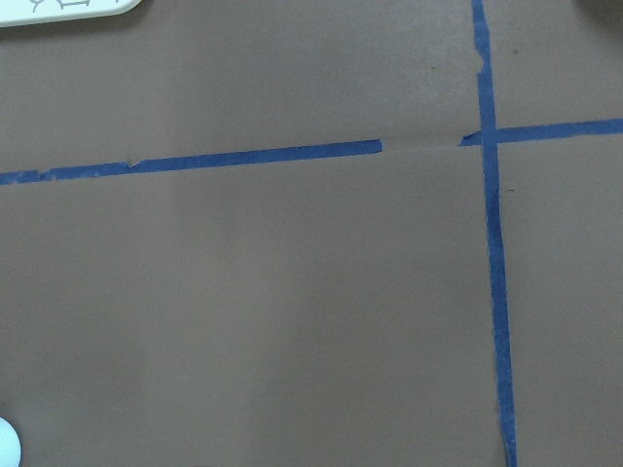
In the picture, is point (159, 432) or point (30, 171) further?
point (30, 171)

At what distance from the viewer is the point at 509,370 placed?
29.6cm

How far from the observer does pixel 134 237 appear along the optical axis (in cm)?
34.6

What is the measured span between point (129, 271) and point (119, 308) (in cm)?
2.9

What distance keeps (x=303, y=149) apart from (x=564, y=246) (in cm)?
18.8

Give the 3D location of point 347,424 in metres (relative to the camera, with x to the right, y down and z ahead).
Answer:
(0.024, 0.133, 0.312)

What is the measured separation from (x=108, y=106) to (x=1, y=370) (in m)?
0.23

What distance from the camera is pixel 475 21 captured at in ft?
1.03

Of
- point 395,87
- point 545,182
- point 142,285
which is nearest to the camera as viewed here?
point 545,182

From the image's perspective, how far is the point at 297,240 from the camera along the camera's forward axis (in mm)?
325

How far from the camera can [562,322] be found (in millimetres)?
292

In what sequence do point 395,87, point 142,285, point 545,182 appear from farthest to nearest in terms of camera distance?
point 142,285
point 395,87
point 545,182

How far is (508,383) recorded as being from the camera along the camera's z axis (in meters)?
0.30

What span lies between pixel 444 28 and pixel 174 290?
0.27 metres

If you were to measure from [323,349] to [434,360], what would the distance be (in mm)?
76

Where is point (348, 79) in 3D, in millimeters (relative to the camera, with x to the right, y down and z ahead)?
(25, -110, 325)

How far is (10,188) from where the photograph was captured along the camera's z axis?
14.45 inches

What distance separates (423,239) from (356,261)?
49 millimetres

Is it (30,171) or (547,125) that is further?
(30,171)

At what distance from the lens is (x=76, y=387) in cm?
34.7

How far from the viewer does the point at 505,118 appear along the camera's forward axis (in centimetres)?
30.5

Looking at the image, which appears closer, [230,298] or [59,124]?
[230,298]

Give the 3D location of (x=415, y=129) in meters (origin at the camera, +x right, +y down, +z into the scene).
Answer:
(0.072, -0.072, 0.315)
